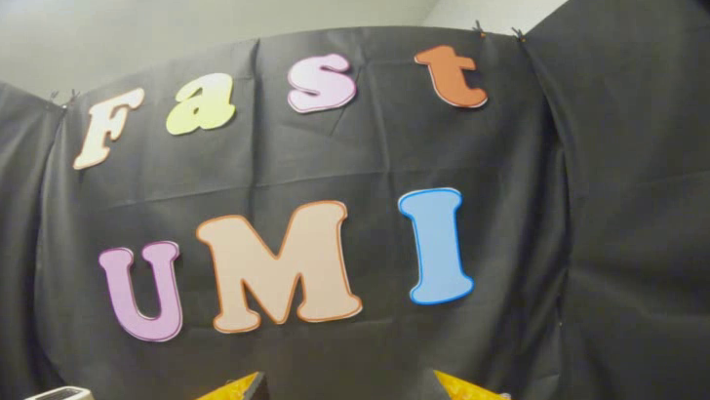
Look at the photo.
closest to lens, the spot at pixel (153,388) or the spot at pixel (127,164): The spot at pixel (153,388).
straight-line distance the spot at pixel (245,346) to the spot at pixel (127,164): 71 cm.
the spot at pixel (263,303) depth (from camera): 68 cm.
